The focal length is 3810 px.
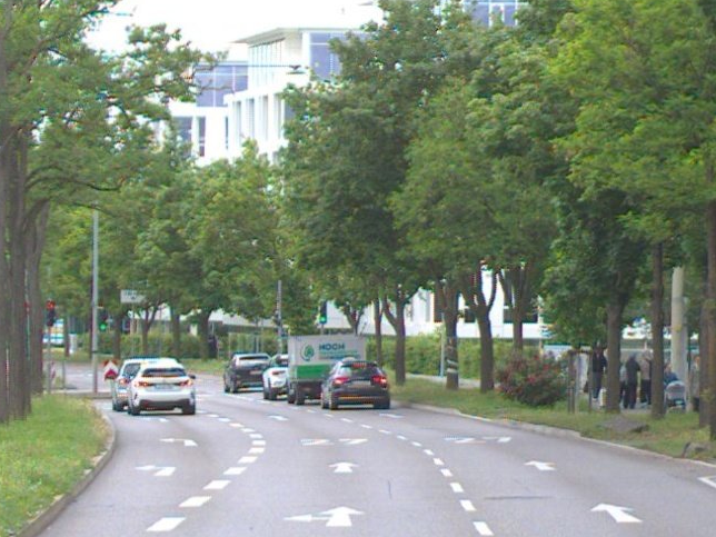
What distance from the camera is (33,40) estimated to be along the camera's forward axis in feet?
232

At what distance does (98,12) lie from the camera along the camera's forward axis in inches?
2799

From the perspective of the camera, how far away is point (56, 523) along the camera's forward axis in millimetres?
36636

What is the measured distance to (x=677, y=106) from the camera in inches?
2435

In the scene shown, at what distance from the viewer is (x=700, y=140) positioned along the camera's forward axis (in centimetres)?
6077
